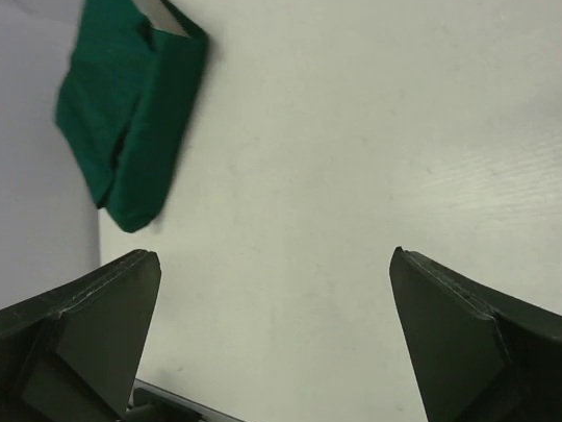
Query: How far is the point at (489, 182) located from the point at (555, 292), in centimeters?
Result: 7.4 centimeters
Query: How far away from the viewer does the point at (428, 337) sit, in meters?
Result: 0.117 meters
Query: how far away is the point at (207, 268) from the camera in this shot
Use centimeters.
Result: 51.3 centimeters
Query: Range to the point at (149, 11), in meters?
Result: 0.502 meters
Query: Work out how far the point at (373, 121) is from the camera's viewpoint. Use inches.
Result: 12.9 inches
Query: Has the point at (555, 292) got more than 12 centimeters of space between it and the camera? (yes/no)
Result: Yes
